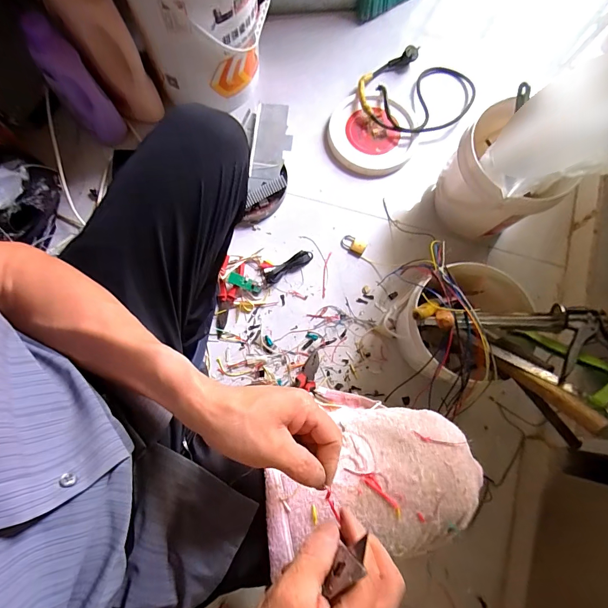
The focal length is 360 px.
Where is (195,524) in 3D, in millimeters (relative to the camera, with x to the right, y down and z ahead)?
(-106, 216, 334)

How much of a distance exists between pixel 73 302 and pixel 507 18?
6.121 ft

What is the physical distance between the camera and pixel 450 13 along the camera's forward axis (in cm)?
145.9

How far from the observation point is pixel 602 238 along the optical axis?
2.793 ft

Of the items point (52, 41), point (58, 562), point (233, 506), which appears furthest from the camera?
point (52, 41)

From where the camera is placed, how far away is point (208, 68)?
829 millimetres

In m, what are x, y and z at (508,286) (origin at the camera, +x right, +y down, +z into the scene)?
(0.407, -0.032, 0.749)

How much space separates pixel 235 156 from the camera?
45.3cm

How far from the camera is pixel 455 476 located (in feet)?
1.180

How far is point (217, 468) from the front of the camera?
1.243ft

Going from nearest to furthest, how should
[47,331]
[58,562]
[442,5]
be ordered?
[58,562] → [47,331] → [442,5]

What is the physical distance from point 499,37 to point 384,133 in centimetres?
102.6

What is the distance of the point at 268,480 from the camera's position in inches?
13.87

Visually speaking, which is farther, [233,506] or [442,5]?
[442,5]

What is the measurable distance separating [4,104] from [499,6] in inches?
65.69

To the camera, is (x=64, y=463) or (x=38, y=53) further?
(x=38, y=53)

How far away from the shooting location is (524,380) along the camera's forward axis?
0.614m

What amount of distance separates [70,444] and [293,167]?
31.45 inches

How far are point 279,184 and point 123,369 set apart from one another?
0.687m

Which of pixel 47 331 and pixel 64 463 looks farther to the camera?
pixel 47 331

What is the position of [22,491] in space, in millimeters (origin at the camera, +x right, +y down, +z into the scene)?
(-175, 117, 207)

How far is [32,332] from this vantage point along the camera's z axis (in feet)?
1.004

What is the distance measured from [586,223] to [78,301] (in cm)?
103.2
